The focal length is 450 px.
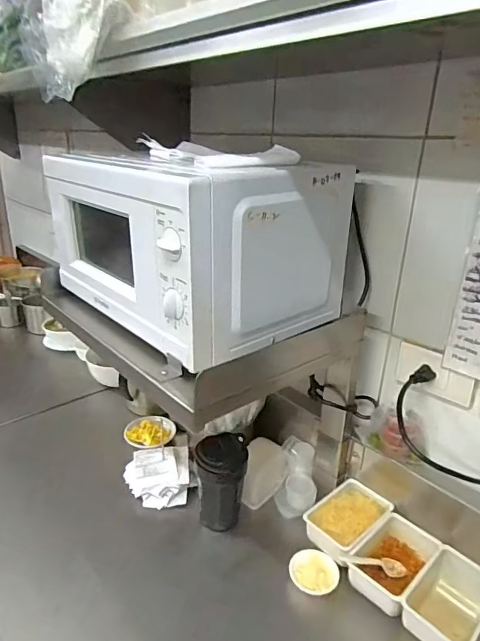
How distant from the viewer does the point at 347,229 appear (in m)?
0.679

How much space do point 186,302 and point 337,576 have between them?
0.482 m

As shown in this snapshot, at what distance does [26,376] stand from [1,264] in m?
0.643

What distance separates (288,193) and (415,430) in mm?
423

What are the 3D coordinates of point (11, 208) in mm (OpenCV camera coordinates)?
(-1060, -522, 2079)

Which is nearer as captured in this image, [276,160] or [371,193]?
[276,160]

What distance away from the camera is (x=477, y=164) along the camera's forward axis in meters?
0.594

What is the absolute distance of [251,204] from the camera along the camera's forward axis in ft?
1.758

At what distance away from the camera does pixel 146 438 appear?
38.71 inches

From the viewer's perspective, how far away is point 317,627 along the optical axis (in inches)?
25.54

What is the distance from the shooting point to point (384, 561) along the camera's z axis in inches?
27.31

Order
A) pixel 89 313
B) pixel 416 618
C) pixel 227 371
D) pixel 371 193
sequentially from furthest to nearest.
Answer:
pixel 89 313
pixel 371 193
pixel 416 618
pixel 227 371

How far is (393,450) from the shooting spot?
2.419ft

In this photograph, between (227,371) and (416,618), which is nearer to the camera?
(227,371)

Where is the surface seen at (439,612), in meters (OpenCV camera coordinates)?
(0.290, 0.423, 0.650)

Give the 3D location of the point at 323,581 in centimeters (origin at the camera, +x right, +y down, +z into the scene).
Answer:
(12.5, 39.2, 67.3)

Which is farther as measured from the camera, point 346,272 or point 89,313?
point 89,313

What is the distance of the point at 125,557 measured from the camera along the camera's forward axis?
67.9 cm

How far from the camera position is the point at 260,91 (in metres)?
0.818

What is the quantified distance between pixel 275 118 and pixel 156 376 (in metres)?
0.541

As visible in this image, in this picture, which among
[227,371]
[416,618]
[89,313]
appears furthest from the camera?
[89,313]

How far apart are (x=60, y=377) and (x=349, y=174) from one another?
1.185 metres

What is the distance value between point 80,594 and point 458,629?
0.541 m
